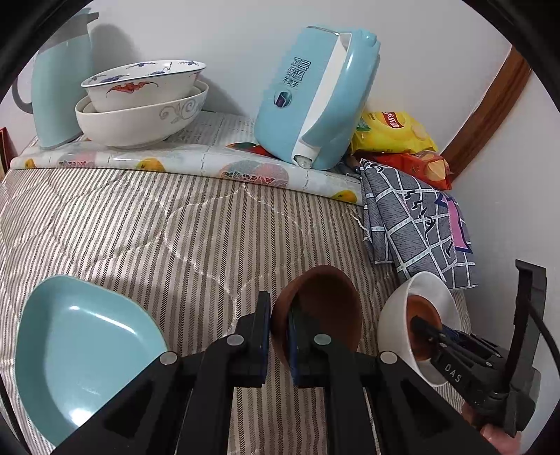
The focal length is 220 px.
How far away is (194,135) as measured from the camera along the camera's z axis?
10.79 inches

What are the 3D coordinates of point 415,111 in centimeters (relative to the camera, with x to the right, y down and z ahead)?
(30.9, -29.3, 33.5)

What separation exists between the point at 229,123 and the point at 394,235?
30.5cm

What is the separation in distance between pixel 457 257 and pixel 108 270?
483mm

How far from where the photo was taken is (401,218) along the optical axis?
0.219 m

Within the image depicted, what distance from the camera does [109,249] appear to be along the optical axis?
159 mm

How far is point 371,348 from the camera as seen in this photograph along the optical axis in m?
0.189

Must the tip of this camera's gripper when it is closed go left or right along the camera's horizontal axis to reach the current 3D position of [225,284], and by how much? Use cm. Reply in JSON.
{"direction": "left", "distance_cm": 4.4}

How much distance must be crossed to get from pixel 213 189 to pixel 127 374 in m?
0.203

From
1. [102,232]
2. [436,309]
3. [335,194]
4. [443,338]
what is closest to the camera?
[443,338]

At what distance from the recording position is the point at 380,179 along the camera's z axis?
0.237m

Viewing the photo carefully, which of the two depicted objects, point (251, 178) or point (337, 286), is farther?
point (251, 178)

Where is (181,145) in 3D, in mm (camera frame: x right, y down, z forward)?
(-123, -128, 239)

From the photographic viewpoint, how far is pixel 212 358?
0.064m

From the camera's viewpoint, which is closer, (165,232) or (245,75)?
(165,232)

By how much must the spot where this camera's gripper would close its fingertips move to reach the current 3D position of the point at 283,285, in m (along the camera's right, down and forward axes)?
(0.007, 0.004, 0.067)

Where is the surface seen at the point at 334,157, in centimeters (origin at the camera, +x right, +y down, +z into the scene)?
(8.3, -12.3, 28.2)

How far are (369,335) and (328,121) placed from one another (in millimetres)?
220

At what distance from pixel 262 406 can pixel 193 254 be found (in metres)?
0.145

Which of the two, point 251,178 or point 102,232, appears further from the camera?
point 251,178

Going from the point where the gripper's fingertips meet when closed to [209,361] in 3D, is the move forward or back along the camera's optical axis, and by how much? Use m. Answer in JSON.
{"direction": "back", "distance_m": 0.068}

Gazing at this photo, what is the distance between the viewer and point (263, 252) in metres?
0.209

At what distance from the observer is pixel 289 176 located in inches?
9.55

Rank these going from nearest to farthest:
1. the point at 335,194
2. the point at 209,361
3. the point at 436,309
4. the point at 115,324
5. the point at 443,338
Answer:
the point at 209,361 < the point at 115,324 < the point at 443,338 < the point at 436,309 < the point at 335,194

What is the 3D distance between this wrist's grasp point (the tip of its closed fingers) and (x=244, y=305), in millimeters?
57

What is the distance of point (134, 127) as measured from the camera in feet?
0.555

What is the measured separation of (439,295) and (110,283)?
1.113ft
